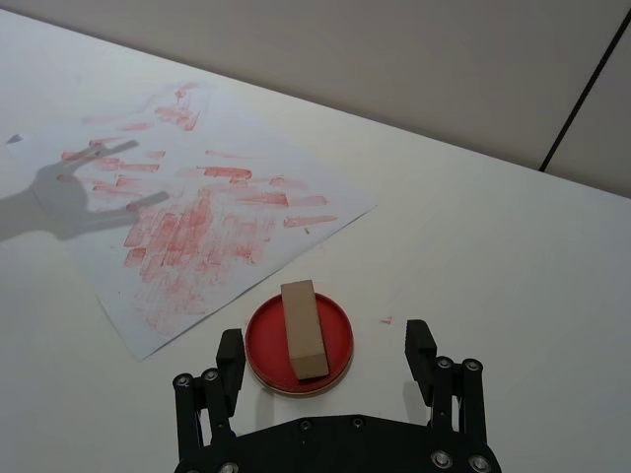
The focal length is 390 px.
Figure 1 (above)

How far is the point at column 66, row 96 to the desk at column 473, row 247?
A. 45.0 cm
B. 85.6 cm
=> A
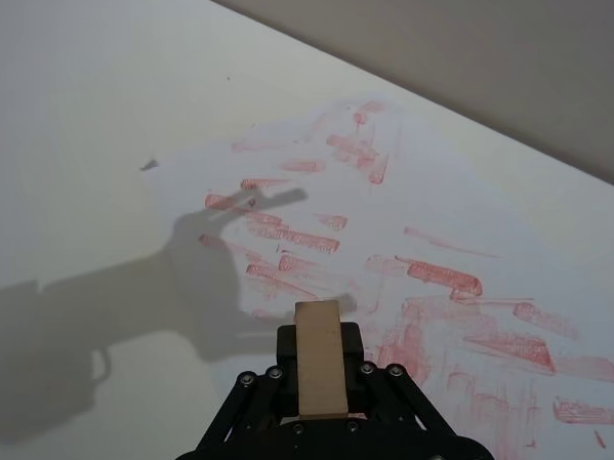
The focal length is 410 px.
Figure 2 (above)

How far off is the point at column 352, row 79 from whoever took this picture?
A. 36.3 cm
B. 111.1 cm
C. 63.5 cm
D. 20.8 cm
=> A
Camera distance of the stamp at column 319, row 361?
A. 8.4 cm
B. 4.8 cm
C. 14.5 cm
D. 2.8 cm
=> C
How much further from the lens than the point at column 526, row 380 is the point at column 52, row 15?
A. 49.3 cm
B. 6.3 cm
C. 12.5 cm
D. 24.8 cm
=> D
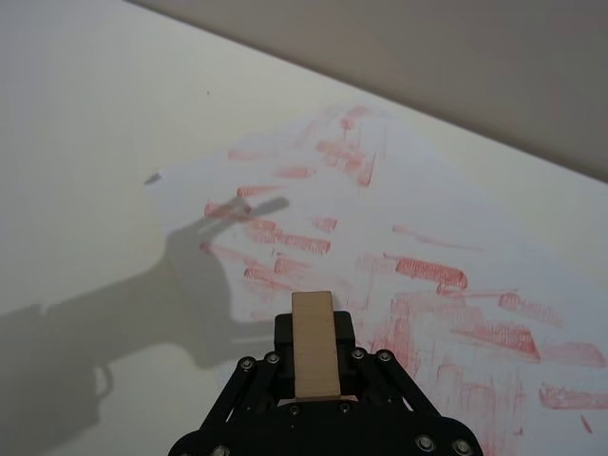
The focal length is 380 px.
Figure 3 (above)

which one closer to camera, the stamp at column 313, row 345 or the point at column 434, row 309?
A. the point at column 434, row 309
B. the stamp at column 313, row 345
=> B
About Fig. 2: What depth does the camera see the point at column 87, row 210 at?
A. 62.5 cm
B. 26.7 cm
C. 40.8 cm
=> B
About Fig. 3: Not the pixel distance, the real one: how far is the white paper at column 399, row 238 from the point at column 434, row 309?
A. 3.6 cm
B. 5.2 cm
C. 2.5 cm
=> B
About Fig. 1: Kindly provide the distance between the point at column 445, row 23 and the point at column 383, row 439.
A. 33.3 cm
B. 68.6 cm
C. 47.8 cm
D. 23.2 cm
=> A
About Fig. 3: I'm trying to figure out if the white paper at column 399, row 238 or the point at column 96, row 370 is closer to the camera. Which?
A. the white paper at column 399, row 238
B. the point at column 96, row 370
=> B
